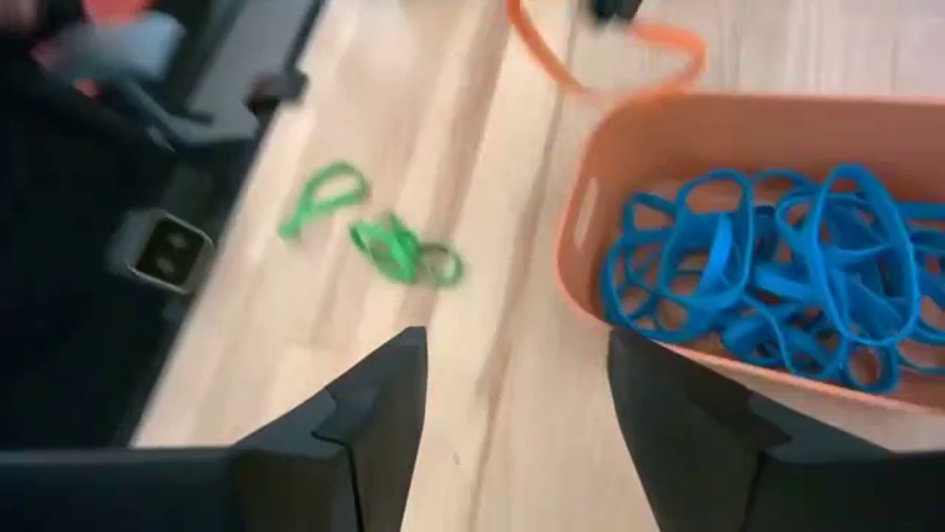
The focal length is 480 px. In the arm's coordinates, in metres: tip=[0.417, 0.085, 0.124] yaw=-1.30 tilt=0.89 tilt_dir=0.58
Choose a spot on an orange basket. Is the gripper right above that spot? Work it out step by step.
Orange basket: at (665, 139)
Spot straight below the gripper: (595, 428)
Offset right in the image ≈ 0.050 m
Offset up in the image ≈ 0.115 m
Image right, in the arm's axes = (cos(yaw), sin(yaw)) = (cos(-1.30), sin(-1.30)) = (0.267, -0.964)
Image up, in the arm's axes = (-sin(yaw), cos(yaw)) = (0.964, 0.267)
Move = offset right × image right + offset up × image up = 0.050 × (0.267, -0.964) + 0.115 × (0.964, 0.267) = (0.124, -0.017) m
Target = tip + move = (0.417, 0.085) + (0.124, -0.017) = (0.541, 0.068) m
Length of the move = √(0.124² + (-0.017)²) = 0.125 m
Lined up (within 0.02 m)? 0.125 ≥ 0.02, so no
